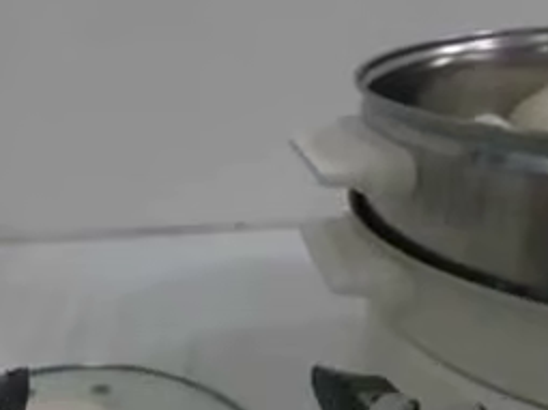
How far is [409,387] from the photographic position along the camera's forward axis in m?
0.402

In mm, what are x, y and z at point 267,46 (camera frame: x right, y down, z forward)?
(-9, -157, 713)

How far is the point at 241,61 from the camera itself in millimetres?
715

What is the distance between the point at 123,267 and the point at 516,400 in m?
0.427

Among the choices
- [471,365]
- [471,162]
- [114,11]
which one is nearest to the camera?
[471,162]

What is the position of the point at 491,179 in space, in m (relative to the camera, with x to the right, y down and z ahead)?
(0.088, -0.010, 0.316)

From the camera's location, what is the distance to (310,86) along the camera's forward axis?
731mm

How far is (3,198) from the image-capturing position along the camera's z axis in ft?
2.406

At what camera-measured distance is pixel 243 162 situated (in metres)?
0.750

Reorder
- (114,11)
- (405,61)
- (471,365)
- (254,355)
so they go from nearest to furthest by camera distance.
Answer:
1. (471,365)
2. (405,61)
3. (254,355)
4. (114,11)

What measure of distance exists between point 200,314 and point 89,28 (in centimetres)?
30.7

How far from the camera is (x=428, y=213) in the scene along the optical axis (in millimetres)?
349

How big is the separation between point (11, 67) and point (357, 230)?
0.449 m

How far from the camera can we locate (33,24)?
67.9cm

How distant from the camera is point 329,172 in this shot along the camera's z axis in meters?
0.354

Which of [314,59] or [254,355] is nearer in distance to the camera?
[254,355]

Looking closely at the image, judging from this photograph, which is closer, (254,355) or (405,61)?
(405,61)

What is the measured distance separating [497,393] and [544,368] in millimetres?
31

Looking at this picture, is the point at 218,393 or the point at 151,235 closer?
the point at 218,393

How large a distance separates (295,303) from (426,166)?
30.3 centimetres

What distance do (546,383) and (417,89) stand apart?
215 millimetres

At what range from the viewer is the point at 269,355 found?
21.53 inches

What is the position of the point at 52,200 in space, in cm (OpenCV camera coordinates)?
(-24.1, -0.5, 74.1)
